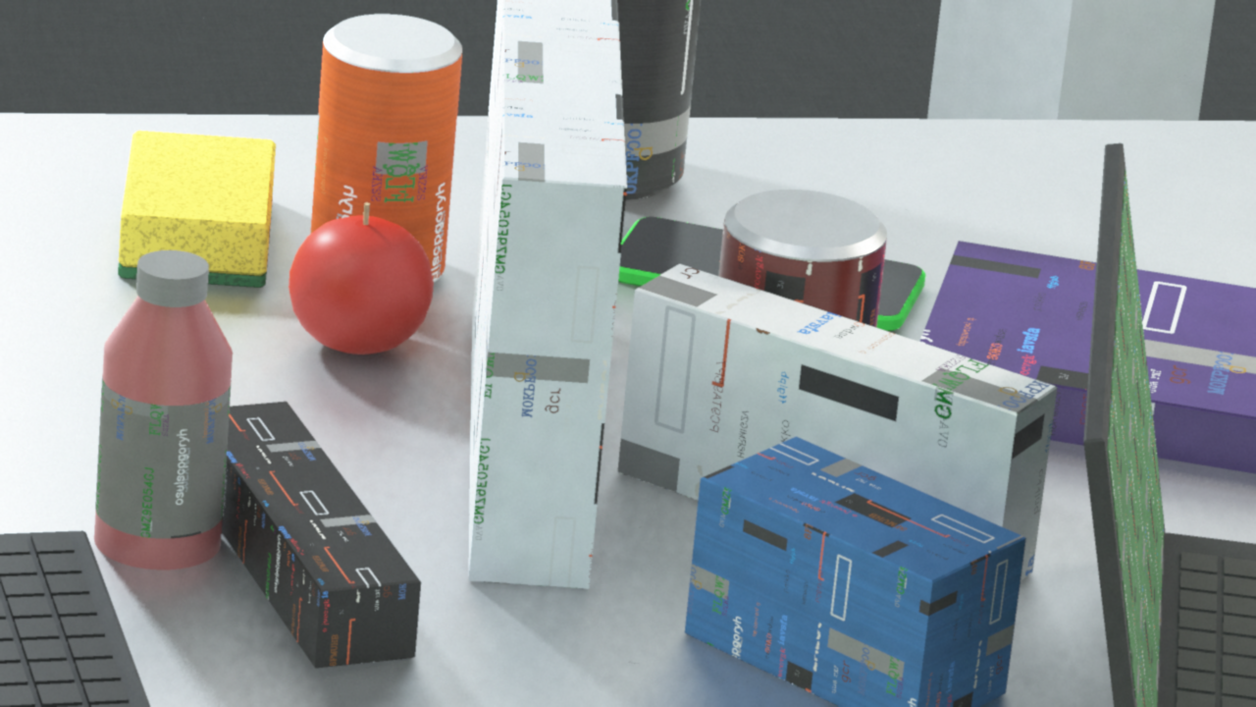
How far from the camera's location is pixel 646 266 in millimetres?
2649

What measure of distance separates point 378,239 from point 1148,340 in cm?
36.9

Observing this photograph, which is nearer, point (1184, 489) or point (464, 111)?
point (1184, 489)

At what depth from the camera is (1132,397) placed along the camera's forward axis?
7.421ft

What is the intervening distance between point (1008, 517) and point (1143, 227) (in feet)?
1.465

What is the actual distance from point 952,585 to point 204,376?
0.331 meters

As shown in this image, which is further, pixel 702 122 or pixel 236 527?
pixel 702 122

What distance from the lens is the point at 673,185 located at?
2.767 m

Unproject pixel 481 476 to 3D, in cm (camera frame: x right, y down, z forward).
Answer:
(-6.3, 5.3, 232.4)

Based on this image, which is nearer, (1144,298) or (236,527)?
(236,527)

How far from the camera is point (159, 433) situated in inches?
90.65

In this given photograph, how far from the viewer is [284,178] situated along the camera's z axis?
2731 millimetres

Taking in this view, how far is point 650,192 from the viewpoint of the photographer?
2743 millimetres

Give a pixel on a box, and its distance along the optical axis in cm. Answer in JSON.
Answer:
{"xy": [827, 393], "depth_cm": 238.0}

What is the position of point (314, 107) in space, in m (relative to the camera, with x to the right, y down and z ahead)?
(-0.289, -0.227, 5.019)

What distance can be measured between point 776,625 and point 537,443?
5.17 inches

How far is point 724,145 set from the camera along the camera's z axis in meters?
2.821

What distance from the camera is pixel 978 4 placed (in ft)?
13.459
